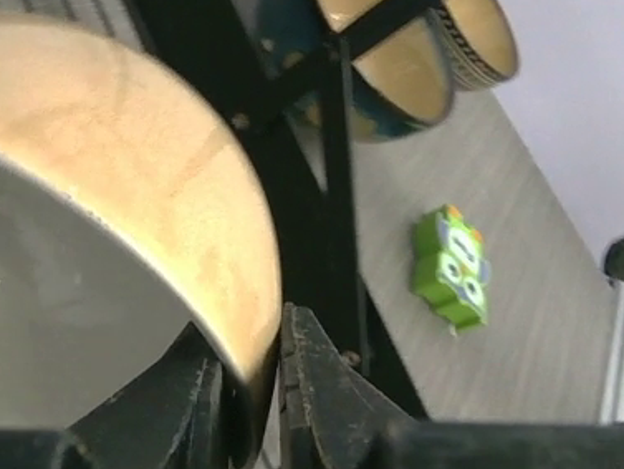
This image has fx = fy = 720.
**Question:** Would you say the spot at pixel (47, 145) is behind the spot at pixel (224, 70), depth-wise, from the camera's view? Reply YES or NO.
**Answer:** NO

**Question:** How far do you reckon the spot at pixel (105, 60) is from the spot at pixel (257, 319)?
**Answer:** 5.0 cm

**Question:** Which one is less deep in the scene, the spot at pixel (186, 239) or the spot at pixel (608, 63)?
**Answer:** The spot at pixel (186, 239)

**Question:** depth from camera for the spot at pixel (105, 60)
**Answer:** 11.8 cm

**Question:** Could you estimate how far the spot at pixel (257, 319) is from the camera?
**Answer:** 11.8 cm

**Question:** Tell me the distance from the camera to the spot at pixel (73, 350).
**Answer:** 16.4 cm

